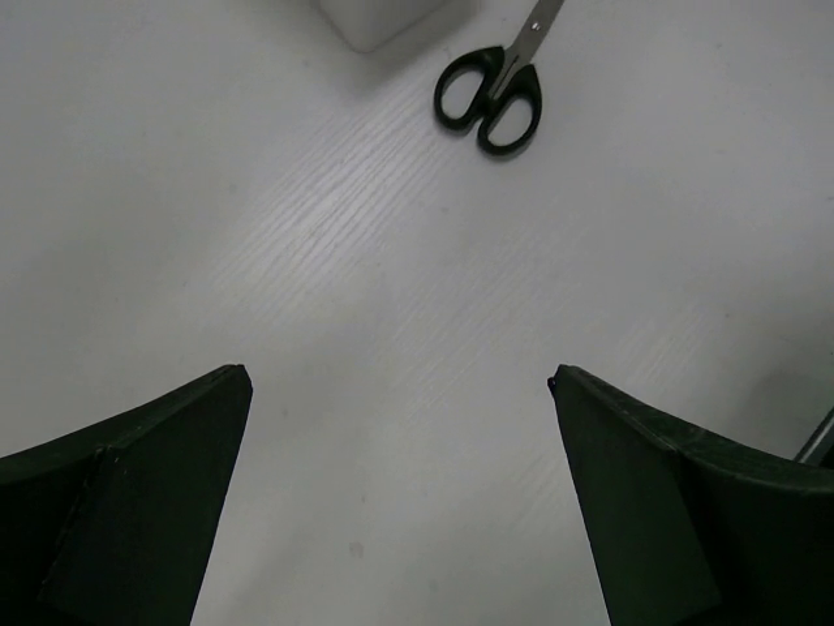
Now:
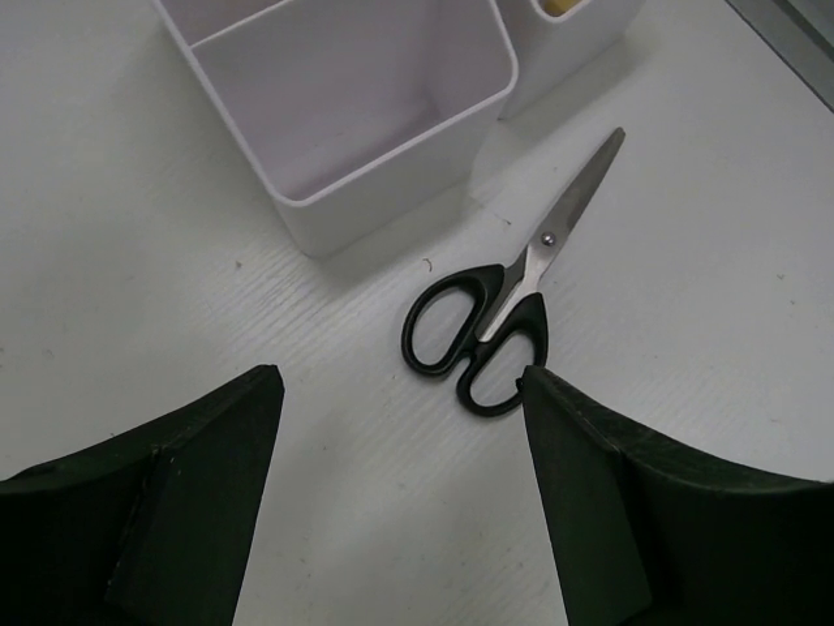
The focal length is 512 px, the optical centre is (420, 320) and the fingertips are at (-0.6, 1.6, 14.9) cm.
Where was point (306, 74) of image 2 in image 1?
out of view
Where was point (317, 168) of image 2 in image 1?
out of view
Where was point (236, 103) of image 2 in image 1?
out of view
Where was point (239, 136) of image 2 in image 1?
out of view
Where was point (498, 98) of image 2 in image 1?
out of view
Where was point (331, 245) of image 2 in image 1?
[377, 38]
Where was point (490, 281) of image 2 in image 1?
[494, 58]
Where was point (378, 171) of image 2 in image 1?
out of view
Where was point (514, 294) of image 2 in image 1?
[513, 66]
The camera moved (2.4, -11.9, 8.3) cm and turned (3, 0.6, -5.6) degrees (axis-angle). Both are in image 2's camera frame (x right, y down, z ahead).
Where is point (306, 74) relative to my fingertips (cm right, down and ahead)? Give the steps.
Same point in image 1: out of view, so can't triangulate
Estimated depth ≈ 17.3 cm
Right of the camera = (x - centre x) · depth / focal length = (306 - 420) · 17.3 / 512 = -3.9 cm
Down from the camera = (y - centre y) · depth / focal length = (74 - 320) · 17.3 / 512 = -8.3 cm
Offset = (right, down, depth) - fingertips = (-3.9, -8.3, 17.3) - (-0.6, 1.6, 14.9) = (-3.3, -9.9, 2.4) cm
Would closing now pinch that exact spot? no
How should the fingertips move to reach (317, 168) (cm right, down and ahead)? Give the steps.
Same point in image 1: out of view, so can't triangulate
Estimated depth ≈ 22.5 cm
Right of the camera = (x - centre x) · depth / focal length = (317 - 420) · 22.5 / 512 = -4.5 cm
Down from the camera = (y - centre y) · depth / focal length = (168 - 320) · 22.5 / 512 = -6.7 cm
Offset = (right, down, depth) - fingertips = (-4.5, -6.7, 22.5) - (-0.6, 1.6, 14.9) = (-3.9, -8.3, 7.6) cm
Would closing now pinch that exact spot? no
